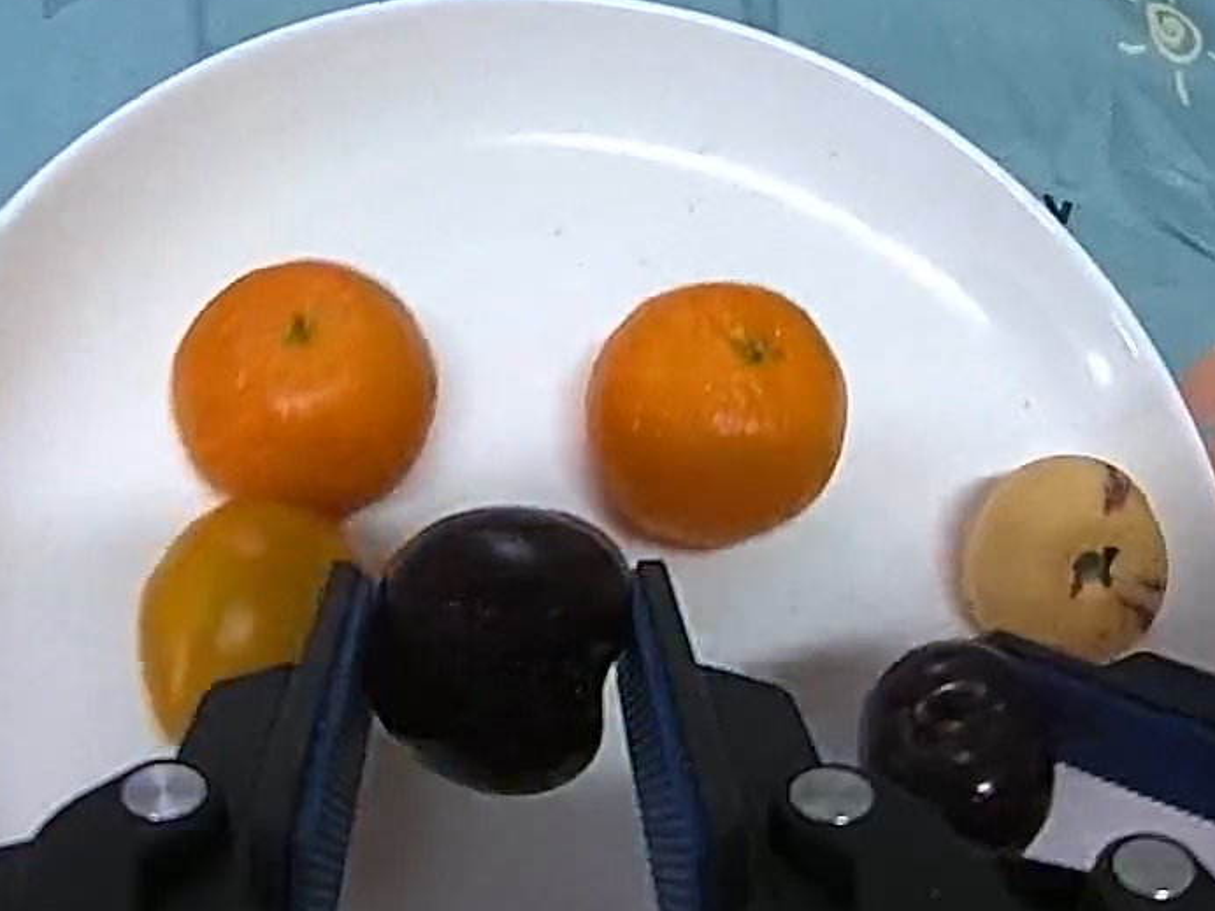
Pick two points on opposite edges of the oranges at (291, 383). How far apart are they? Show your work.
Actual size ≈ 4.4 cm
Endpoints: (172, 361), (436, 410)
Apparent size = √((436 − 172)² + (410 − 361)²) = 269 px
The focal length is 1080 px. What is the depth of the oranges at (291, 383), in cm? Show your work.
Depth = focal length × actual size ÷ apparent size = 1080 × 4.4 ÷ 269 = 17.7 cm
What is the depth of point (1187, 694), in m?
0.12
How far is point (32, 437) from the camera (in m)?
0.18
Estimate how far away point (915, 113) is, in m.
0.22
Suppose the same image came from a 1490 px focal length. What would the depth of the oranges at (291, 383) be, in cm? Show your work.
Depth = focal length × actual size ÷ apparent size = 1490 × 4.4 ÷ 269 = 24.4 cm
